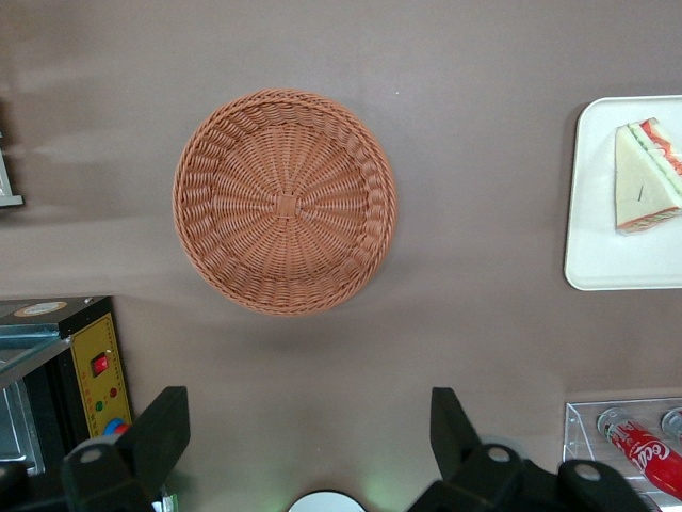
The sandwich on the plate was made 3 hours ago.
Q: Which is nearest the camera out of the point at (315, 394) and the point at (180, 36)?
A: the point at (180, 36)
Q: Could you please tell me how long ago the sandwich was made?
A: 3 hours ago
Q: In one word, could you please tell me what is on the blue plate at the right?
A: White
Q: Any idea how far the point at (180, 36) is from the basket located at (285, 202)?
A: 25.4 cm
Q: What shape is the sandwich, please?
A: A triangular wedge
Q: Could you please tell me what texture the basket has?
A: Woven wicker texture
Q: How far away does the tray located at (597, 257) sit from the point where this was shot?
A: 59.2 cm
